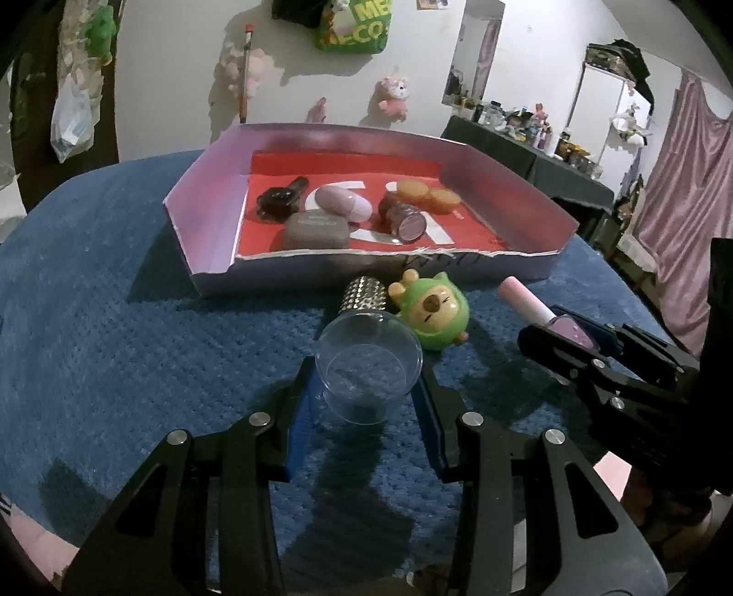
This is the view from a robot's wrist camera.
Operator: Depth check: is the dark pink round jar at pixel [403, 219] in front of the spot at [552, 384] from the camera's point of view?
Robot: no
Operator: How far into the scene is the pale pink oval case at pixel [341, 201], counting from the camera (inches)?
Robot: ~8.7 inches
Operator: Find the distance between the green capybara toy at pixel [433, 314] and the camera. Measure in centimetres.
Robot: ~14.8 centimetres
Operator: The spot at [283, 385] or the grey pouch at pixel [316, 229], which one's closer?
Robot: the spot at [283, 385]
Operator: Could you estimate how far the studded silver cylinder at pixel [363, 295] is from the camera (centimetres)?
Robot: ~15.9 centimetres
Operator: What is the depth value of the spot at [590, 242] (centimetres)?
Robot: ~172.1 centimetres
